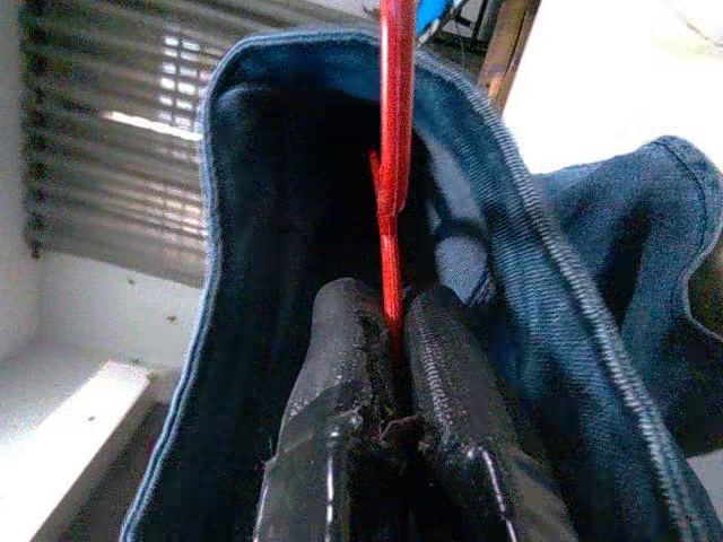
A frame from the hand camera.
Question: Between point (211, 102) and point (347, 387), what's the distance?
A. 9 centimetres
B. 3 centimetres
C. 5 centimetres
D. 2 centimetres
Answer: A. 9 centimetres

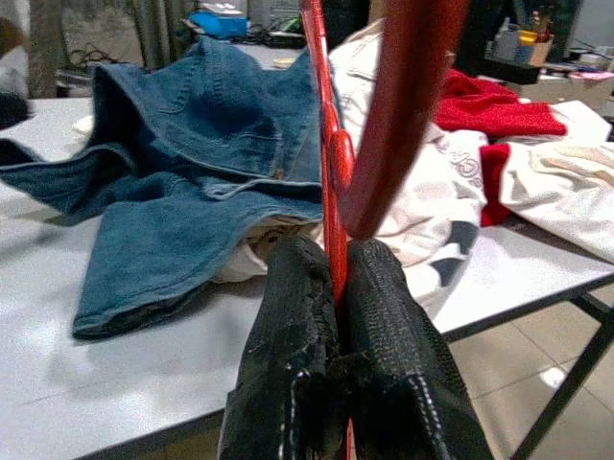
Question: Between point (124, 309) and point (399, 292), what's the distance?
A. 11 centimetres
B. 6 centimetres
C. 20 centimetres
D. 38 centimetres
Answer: C. 20 centimetres

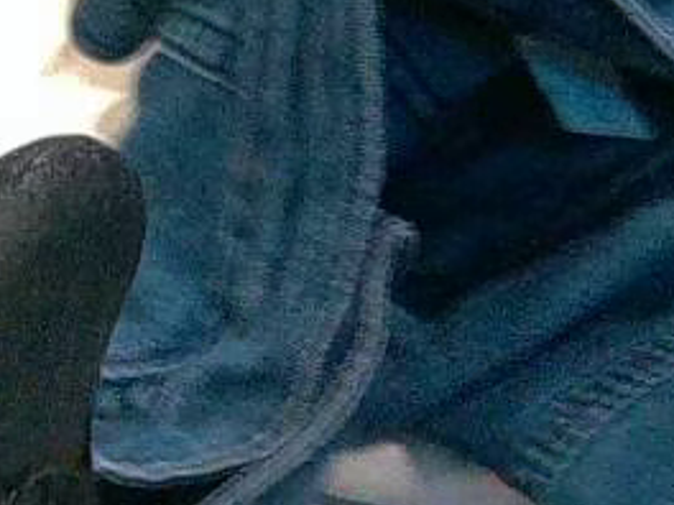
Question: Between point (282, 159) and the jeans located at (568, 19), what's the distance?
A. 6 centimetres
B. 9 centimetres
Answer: A. 6 centimetres

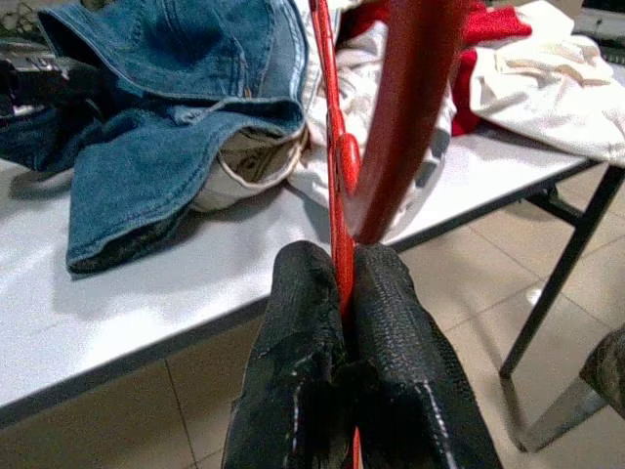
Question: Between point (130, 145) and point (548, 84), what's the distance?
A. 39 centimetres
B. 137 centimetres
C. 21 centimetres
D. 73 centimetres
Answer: A. 39 centimetres

